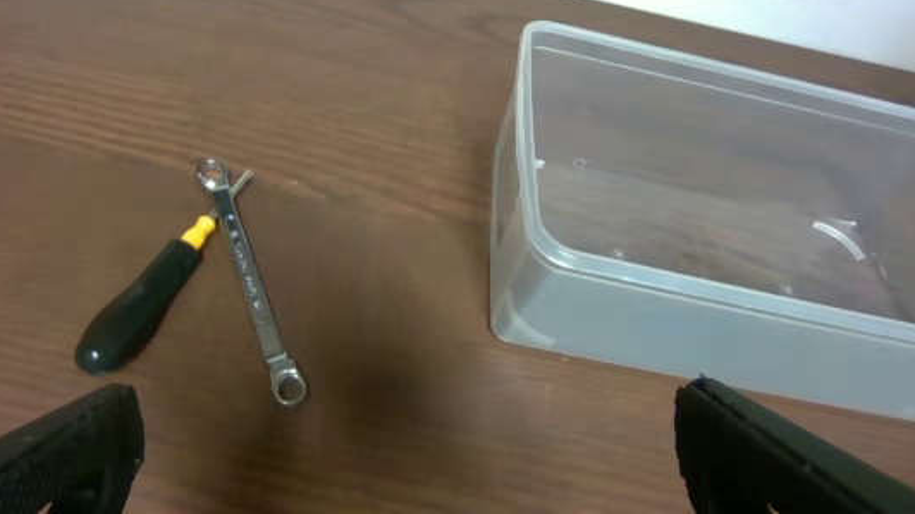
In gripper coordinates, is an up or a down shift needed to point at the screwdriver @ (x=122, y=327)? The gripper should go down.
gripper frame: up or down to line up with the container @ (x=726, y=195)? It's down in the gripper's frame.
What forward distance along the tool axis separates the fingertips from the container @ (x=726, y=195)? That'd be 0.309 m.
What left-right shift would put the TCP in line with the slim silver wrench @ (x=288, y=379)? About 0.061 m to the left, I think.
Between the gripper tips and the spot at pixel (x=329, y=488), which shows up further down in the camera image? The spot at pixel (x=329, y=488) is further down in the camera image.
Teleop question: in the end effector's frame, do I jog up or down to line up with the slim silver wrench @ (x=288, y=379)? Move down.
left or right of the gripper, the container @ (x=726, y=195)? Easy: right.
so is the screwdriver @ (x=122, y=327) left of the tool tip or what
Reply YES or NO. YES
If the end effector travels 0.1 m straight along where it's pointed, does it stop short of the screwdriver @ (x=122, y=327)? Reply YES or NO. YES
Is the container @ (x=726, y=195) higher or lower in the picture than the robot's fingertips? In the picture, the container @ (x=726, y=195) appears higher than the robot's fingertips.
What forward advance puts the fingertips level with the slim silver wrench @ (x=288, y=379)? It's 0.138 m.
